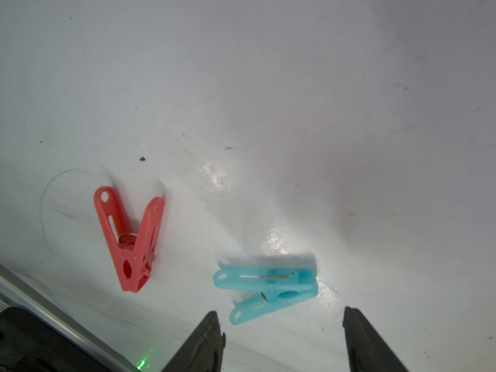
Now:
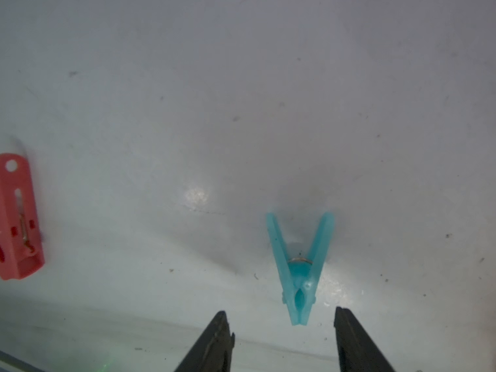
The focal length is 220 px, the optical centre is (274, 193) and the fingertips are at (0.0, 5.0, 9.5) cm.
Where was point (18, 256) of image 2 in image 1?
[140, 275]
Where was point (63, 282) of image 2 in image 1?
[161, 295]
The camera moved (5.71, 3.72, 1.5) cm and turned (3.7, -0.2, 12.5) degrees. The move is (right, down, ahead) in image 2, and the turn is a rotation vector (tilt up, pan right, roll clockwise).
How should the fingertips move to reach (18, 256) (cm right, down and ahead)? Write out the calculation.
Same point in image 1: (140, 275)
Lens distortion: small
Without the rotation = (140, 275) rotated by (-3.7, 0.2, -12.5) degrees = (160, 319)
Shift in x = 160 − 18 = 142 px
Pixels from centre = 160 − 274 = -114 px
Depth = (focal length × move right − pixels from centre × move ahead) ÷ shift = (220 × 5.71 − (-114) × 1.5) ÷ 142 = (1256.2 − (-171)) ÷ 142 = 1427.2 ÷ 142 = 10.1 cm
Right of the camera ≈ -11.8 cm
Down from the camera ≈ 2.7 cm
From the fingertips = (right, down, depth) − fingertips = (-11.8, 2.7, 10.1) − (0.0, 5.0, 9.5) = (-11.8, -2.3, 0.6) cm
Is that point where the fingertips would close? no
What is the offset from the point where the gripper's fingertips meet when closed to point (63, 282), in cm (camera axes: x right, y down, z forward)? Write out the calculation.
Same point in image 1: (161, 295)
Lens distortion: small
Without the rotation = (161, 295) rotated by (-3.7, 0.2, -12.5) degrees = (185, 336)
Shift in x = 185 − 63 = 122 px
Pixels from centre = 185 − 274 = -89 px
Depth = (focal length × move right − pixels from centre × move ahead) ÷ shift = (220 × 5.71 − (-89) × 1.5) ÷ 122 = (1256.2 − (-133.5)) ÷ 122 = 1389.7 ÷ 122 = 11.4 cm
Right of the camera ≈ -10.9 cm
Down from the camera ≈ 4.4 cm
From the fingertips = (right, down, depth) − fingertips = (-10.9, 4.4, 11.4) − (0.0, 5.0, 9.5) = (-10.9, -0.6, 1.9) cm
Is that point where the fingertips would close? no
